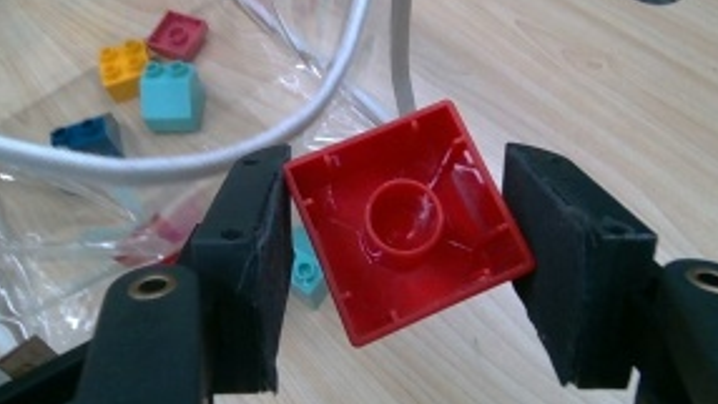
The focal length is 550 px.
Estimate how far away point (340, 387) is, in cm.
26.6
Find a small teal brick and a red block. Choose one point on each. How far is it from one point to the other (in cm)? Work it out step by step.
Small teal brick: pixel (310, 287), depth ≈ 27.5 cm
Red block: pixel (407, 222), depth ≈ 9.7 cm
Offset across the image ≈ 6.4 cm
Depth offset = 27.5 - 9.7 = 17.8 cm
Straight-line distance = sqrt(offset across the image^2 + depth offset^2) = sqrt(6.4^2 + 17.8^2) = 18.9 cm
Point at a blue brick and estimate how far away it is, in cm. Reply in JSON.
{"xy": [91, 136], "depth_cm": 31.7}
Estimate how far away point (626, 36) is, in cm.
37.3
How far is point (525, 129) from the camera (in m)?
0.338
